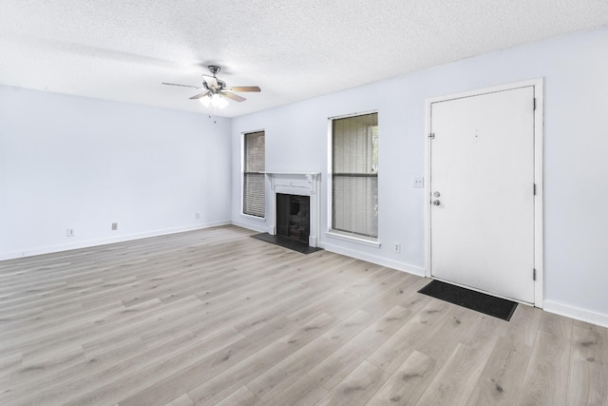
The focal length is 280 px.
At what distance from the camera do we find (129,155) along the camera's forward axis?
17.3 feet

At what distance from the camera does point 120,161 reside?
17.0 feet

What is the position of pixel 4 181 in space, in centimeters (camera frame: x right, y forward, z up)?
(-438, 416, 32)

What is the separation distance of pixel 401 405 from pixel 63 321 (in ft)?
9.11

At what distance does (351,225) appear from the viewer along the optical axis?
175 inches

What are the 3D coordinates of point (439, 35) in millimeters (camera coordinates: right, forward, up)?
(1245, 2619, 1538)

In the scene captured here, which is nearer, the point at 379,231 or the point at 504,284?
the point at 504,284

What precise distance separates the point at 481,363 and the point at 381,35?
109 inches

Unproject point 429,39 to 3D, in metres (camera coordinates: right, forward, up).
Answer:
(1.19, 2.69, 1.54)

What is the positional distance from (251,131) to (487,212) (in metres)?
4.71

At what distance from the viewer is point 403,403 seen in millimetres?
1608

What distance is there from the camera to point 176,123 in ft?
19.1

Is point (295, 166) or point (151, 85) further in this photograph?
point (295, 166)

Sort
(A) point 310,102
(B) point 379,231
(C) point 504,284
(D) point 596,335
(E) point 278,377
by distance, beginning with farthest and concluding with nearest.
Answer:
(A) point 310,102
(B) point 379,231
(C) point 504,284
(D) point 596,335
(E) point 278,377

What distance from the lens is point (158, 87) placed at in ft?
14.0

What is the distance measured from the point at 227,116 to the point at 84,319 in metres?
4.96

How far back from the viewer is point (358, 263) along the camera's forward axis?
159 inches

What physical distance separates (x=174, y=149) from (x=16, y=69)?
2.55 metres

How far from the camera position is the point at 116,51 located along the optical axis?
9.78 ft

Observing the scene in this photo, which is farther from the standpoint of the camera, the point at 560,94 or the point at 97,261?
the point at 97,261

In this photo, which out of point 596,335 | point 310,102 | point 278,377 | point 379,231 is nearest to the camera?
point 278,377

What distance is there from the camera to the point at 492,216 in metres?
3.00

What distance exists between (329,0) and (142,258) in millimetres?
4096
